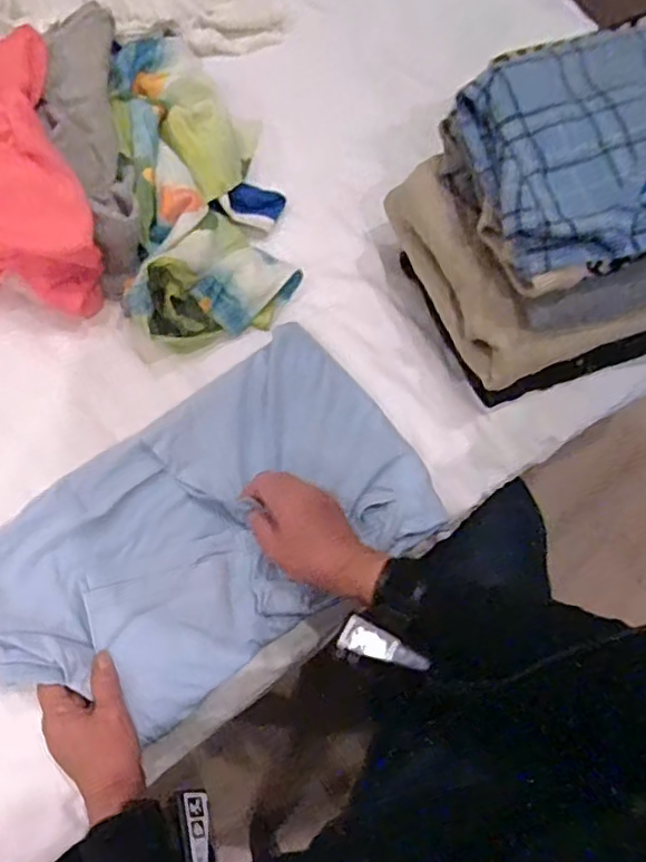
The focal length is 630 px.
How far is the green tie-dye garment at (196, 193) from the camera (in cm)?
63.0
